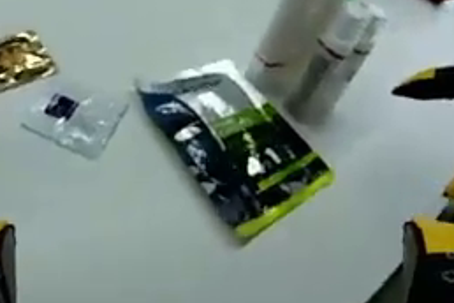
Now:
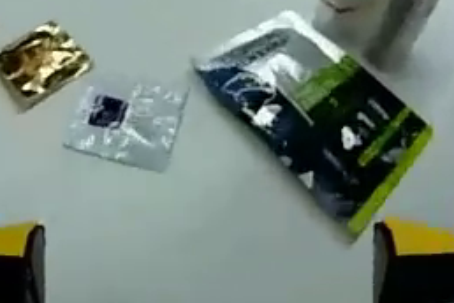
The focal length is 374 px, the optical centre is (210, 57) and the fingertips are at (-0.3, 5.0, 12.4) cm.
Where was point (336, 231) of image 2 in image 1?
[228, 236]
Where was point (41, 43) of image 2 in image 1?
[19, 45]
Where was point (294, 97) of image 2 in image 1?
[213, 126]
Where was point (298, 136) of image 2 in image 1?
[210, 156]
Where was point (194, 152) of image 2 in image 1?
[123, 151]
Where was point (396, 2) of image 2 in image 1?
[314, 63]
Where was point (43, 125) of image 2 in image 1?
[8, 107]
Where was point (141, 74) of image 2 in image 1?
[95, 85]
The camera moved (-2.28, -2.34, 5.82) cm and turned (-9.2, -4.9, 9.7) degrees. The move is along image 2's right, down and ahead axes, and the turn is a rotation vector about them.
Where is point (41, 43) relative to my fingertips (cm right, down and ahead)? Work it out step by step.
Same point in image 1: (19, 45)
Lens distortion: too large to triangulate
Depth by eye: about 26.1 cm
Right of the camera: about -12.7 cm
Down from the camera: about -1.1 cm
From the fingertips = (right, down, depth) - fingertips = (-12.7, -1.1, 26.1) - (-0.3, 5.0, 12.4) = (-12.4, -6.1, 13.7) cm
Between the fingers? no
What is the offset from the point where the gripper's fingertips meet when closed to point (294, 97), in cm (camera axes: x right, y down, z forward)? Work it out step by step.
Same point in image 1: (213, 126)
Lens distortion: small
With the camera's turn undone = (213, 126) rotated by (9.2, 4.9, -9.7) degrees = (251, 61)
Parallax in x = 251 - 294 = -43 px
Pixels from centre = 251 - 210 = 41 px
Depth = (focal length * move right - pixels from centre * move ahead) / parallax = (374 * (-2.28) - 41 * 5.82) / (-43) = (-852.72 - 238.62) / (-43) = -1091.34 / (-43) = 25.4 cm
Right of the camera: about 5.8 cm
Down from the camera: about 2.8 cm
From the fingertips = (right, down, depth) - fingertips = (5.8, 2.8, 25.4) - (-0.3, 5.0, 12.4) = (6.1, -2.2, 13.0) cm
Between the fingers? no
